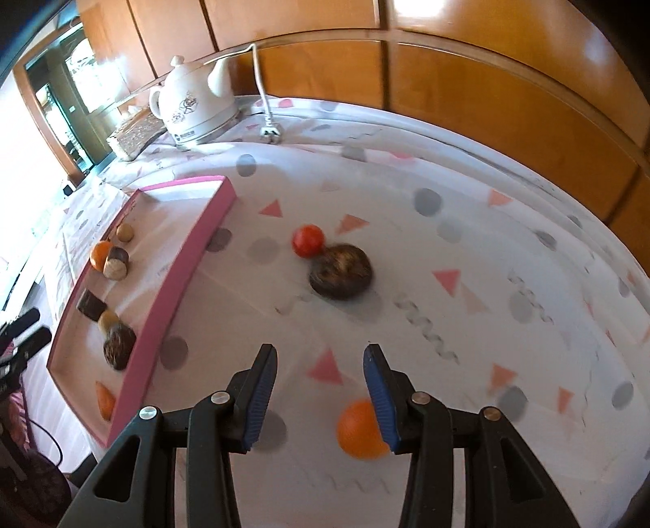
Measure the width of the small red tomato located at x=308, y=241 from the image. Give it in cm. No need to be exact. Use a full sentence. The true width of the small red tomato located at x=308, y=241 is 3 cm.
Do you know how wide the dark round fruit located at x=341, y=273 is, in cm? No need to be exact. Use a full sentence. The real width of the dark round fruit located at x=341, y=273 is roughly 5 cm.
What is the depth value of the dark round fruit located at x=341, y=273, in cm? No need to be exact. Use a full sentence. The distance between the lens and the dark round fruit located at x=341, y=273 is 18 cm.
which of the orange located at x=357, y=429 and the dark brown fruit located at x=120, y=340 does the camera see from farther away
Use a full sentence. Of the orange located at x=357, y=429 and the dark brown fruit located at x=120, y=340, the more distant from the viewpoint is the dark brown fruit.
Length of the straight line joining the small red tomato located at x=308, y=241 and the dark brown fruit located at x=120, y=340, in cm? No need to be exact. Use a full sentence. The small red tomato located at x=308, y=241 and the dark brown fruit located at x=120, y=340 sit about 19 cm from each other.
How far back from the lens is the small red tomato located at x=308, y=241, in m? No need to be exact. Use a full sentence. From where the picture was taken, the small red tomato located at x=308, y=241 is about 0.20 m away.
